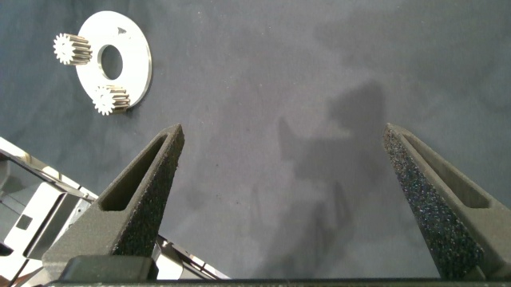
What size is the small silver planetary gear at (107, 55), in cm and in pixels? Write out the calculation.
Actual size ≈ 14.5 cm
Opposite edges: (83, 23), (141, 99)
Apparent size = √((141 − 83)² + (99 − 23)²) = 96 px
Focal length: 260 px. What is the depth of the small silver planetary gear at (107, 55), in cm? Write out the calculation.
Distance = focal length × actual size ÷ apparent size = 260 × 14.5 ÷ 96 = 39.3 cm
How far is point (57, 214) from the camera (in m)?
0.54
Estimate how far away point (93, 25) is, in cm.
37.2
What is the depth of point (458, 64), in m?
0.25
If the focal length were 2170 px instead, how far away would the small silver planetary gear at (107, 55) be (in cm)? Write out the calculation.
Distance = focal length × actual size ÷ apparent size = 2170 × 14.5 ÷ 96 = 327.8 cm
